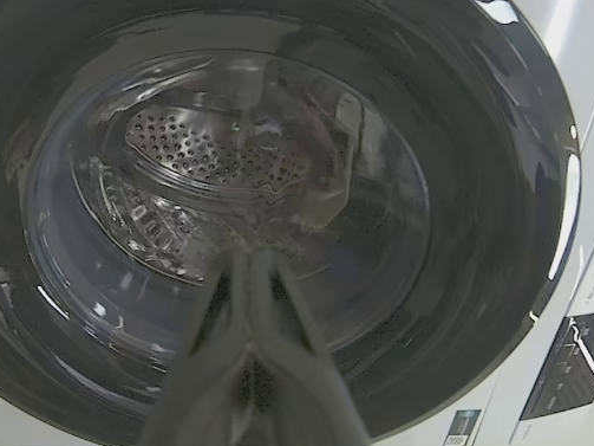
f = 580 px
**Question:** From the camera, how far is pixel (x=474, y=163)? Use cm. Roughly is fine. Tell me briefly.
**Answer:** The z-distance from the camera to pixel (x=474, y=163) is 37 cm.

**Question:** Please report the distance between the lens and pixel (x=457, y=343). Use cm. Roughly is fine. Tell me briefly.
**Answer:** Along the camera's viewing axis, pixel (x=457, y=343) is 45 cm out.

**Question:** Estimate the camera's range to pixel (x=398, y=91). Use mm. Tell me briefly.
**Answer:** Along the camera's viewing axis, pixel (x=398, y=91) is 346 mm out.

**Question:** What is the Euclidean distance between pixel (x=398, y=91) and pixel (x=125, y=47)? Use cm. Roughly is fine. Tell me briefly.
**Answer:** The Euclidean distance from pixel (x=398, y=91) to pixel (x=125, y=47) measures 17 cm.

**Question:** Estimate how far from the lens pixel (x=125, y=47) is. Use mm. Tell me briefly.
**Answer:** Seen from the camera, pixel (x=125, y=47) lies at a depth of 325 mm.

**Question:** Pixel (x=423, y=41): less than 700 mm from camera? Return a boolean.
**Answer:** true

